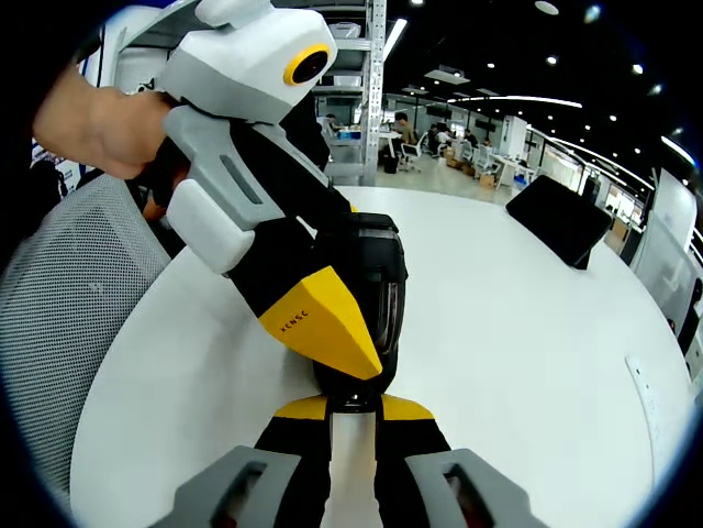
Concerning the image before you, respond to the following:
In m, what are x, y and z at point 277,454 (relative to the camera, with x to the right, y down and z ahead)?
(-0.024, 0.054, 0.054)

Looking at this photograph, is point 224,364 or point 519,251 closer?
point 224,364

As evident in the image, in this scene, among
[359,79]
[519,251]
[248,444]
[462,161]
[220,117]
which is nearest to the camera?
[220,117]

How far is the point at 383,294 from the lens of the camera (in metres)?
0.108

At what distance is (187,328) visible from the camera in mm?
160

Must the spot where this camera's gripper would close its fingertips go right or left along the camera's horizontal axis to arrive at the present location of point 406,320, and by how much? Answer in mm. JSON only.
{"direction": "right", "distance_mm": 38}

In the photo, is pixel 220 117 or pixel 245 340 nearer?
pixel 220 117

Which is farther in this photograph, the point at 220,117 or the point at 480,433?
the point at 480,433

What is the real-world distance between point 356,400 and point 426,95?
6.553 metres

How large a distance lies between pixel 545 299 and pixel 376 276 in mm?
235

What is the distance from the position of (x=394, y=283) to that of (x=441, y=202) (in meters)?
0.408

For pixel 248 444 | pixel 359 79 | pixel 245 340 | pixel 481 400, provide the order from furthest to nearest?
pixel 359 79
pixel 245 340
pixel 481 400
pixel 248 444

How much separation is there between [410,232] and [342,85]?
81.22 inches

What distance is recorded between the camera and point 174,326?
0.159 metres

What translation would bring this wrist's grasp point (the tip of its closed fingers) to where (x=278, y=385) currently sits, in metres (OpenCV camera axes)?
(-0.053, 0.006, 0.008)

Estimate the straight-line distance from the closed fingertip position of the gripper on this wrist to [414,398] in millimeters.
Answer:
36

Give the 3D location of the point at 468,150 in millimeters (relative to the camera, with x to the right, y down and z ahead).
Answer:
(2349, -2687, 3854)

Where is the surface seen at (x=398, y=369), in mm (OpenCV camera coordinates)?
(29, 59, 147)

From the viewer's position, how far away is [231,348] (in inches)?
6.00

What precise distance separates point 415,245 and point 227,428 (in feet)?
0.888

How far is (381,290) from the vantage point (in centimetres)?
10.7

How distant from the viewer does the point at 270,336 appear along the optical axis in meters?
0.166

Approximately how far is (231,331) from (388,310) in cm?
13.0

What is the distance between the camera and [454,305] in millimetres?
196

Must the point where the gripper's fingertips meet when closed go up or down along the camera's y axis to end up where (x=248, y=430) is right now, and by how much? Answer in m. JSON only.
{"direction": "down", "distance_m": 0.027}

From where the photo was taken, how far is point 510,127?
3650 mm

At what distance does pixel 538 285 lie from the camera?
22.6 cm
